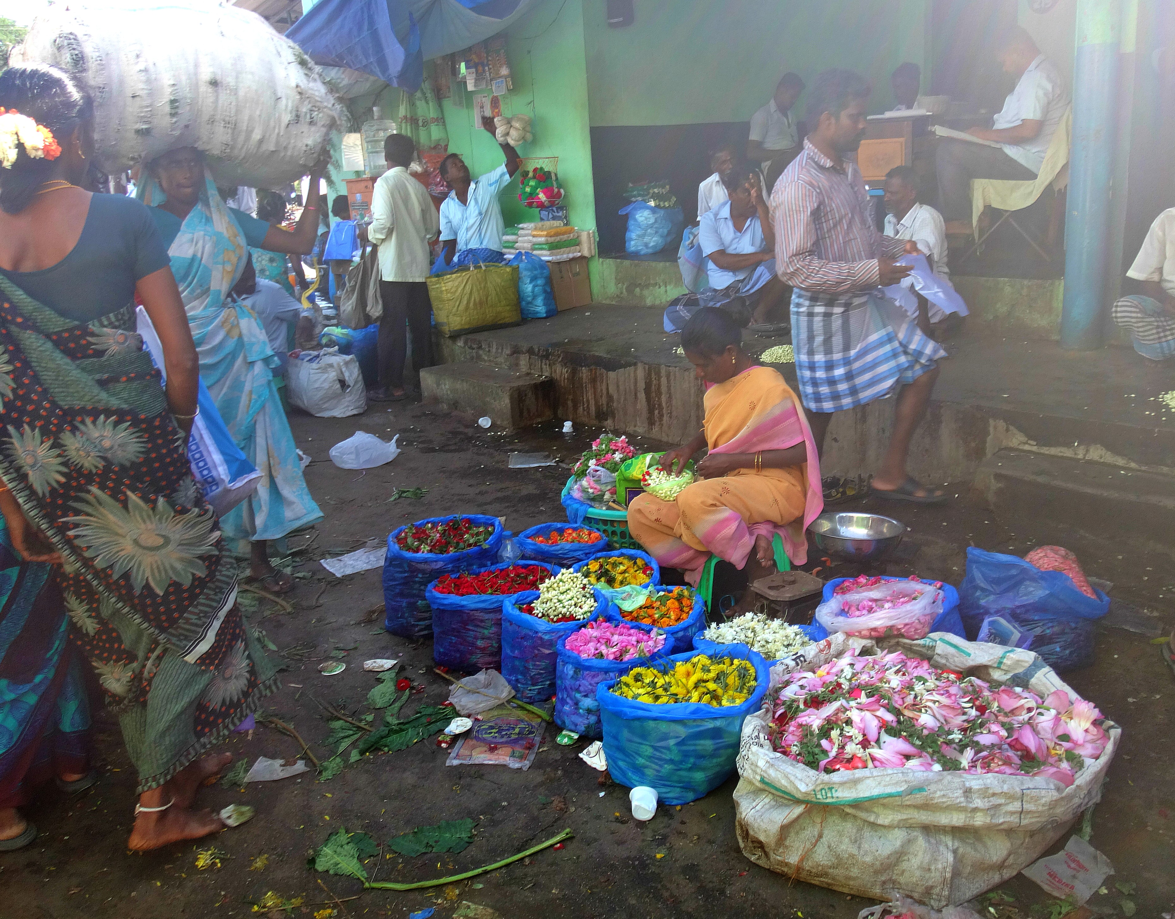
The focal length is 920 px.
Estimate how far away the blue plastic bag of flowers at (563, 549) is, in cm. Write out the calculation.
Endpoints: (516, 538), (606, 549)
Physical size ≈ 38.4 cm
Apparent size = √((606 − 516)² + (549 − 538)²) = 91 px
Distance = focal length × physical size ÷ apparent size = 920 × 38.4 ÷ 91 = 388.2 cm
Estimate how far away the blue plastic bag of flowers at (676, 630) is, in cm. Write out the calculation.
Endpoints: (608, 615), (705, 615)
Physical size ≈ 33.8 cm
Apparent size = 705 − 608 = 97 px
Distance = focal length × physical size ÷ apparent size = 920 × 33.8 ÷ 97 = 320.6 cm
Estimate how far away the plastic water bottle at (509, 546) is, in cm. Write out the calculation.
Endpoints: (509, 530), (509, 561)
Physical size ≈ 14.1 cm
Apparent size = 561 − 530 = 31 px
Distance = focal length × physical size ÷ apparent size = 920 × 14.1 ÷ 31 = 418.5 cm
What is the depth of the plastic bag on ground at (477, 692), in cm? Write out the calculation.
Endpoints: (453, 705), (506, 681)
Physical size ≈ 21.8 cm
Apparent size = √((506 − 453)² + (705 − 681)²) = 58 px
Distance = focal length × physical size ÷ apparent size = 920 × 21.8 ÷ 58 = 345.8 cm
